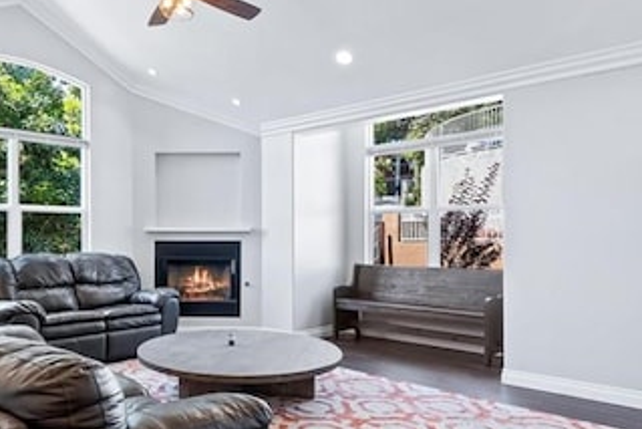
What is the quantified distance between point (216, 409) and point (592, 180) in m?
3.67

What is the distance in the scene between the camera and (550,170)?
4.93m

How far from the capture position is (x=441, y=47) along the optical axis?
496 centimetres

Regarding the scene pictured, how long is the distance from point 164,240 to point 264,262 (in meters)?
1.25

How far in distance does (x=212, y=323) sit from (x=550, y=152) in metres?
4.01

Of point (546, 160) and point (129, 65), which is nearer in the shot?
point (546, 160)

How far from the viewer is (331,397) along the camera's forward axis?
14.1 ft

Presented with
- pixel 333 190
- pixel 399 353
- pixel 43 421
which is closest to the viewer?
pixel 43 421

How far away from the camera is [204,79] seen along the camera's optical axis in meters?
6.27

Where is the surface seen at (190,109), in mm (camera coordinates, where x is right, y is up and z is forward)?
(-1617, 1269, 7042)

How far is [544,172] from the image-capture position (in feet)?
16.3

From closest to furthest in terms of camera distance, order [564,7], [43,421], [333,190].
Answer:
[43,421], [564,7], [333,190]

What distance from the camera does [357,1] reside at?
14.9 feet

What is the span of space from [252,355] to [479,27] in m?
2.90

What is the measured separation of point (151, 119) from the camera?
22.8ft

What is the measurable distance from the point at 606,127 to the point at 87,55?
5.06 metres

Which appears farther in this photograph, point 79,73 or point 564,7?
point 79,73

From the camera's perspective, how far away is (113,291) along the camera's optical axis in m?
5.75

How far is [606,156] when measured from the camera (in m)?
4.68

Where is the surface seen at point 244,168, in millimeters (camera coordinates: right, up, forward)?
(-965, 558, 7138)

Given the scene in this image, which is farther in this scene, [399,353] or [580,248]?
[399,353]

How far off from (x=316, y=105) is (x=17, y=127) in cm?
316

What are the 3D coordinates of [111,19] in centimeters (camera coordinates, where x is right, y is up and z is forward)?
(-204, 189, 552)
